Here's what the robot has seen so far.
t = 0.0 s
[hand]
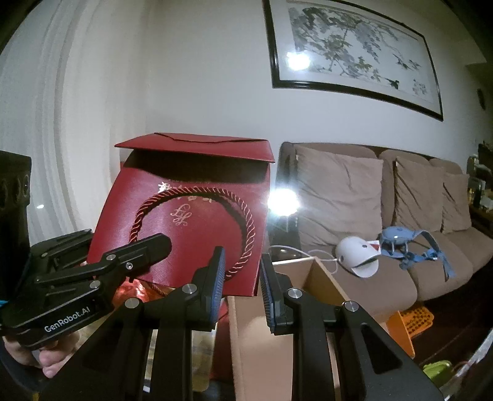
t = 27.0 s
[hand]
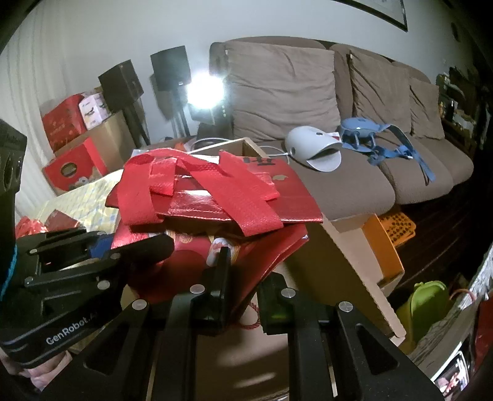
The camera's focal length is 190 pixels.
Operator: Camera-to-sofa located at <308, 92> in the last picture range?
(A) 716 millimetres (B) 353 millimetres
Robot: A
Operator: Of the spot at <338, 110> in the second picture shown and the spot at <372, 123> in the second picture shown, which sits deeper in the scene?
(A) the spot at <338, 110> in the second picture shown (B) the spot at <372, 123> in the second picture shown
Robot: A
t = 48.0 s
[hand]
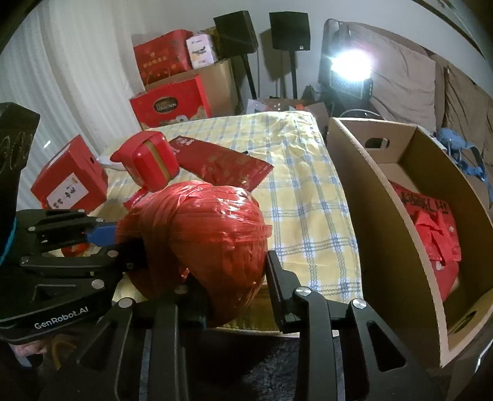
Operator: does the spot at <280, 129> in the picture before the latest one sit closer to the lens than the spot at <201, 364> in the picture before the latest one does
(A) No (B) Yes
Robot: A
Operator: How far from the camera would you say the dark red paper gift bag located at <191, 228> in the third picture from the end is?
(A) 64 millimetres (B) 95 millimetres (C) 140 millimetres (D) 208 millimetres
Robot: C
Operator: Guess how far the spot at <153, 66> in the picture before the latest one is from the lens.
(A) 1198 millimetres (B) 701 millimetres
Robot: B
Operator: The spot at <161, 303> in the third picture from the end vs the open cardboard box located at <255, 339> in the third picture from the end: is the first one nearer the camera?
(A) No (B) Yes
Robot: B
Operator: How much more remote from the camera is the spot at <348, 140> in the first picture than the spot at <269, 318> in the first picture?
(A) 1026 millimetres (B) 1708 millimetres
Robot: A
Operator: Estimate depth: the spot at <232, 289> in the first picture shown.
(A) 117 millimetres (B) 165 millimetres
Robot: A
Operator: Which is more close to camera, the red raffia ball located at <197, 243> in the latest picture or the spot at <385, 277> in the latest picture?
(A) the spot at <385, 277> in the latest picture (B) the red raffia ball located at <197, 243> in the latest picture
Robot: B
